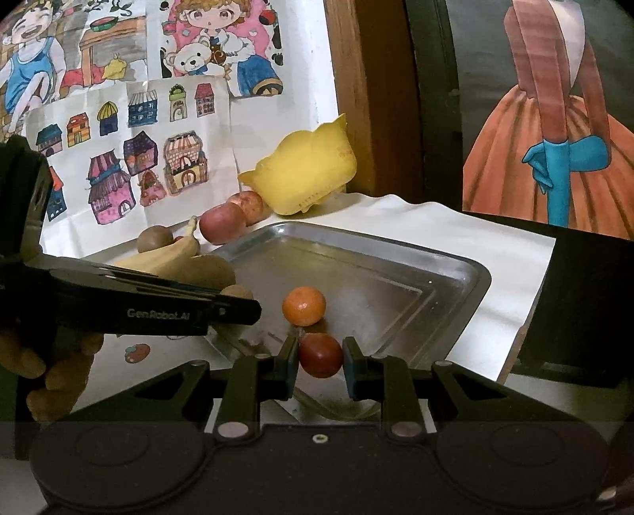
**Question:** What depth does the camera see the small dark red fruit @ x=320, y=354 at? Answer in a sentence.
**Answer:** As far as I can tell, the small dark red fruit @ x=320, y=354 is 12.3 cm from the camera.

**Question:** What depth does the camera see the point at x=237, y=77 at? Answer in a sentence.
**Answer:** As far as I can tell, the point at x=237, y=77 is 45.2 cm from the camera.

**Question:** What depth does the camera see the point at x=482, y=84 at? Answer in a sentence.
**Answer:** As far as I can tell, the point at x=482, y=84 is 52.0 cm from the camera.

**Question:** What depth does the camera see the point at x=171, y=172 at? Answer in a sentence.
**Answer:** As far as I can tell, the point at x=171, y=172 is 43.1 cm from the camera.

**Question:** What depth does the camera see the point at x=262, y=245 at? Answer in a sentence.
**Answer:** As far as I can tell, the point at x=262, y=245 is 39.2 cm from the camera.

**Question:** What depth does the camera see the point at x=188, y=272 at? Answer in a sentence.
**Answer:** As far as I can tell, the point at x=188, y=272 is 24.6 cm from the camera.

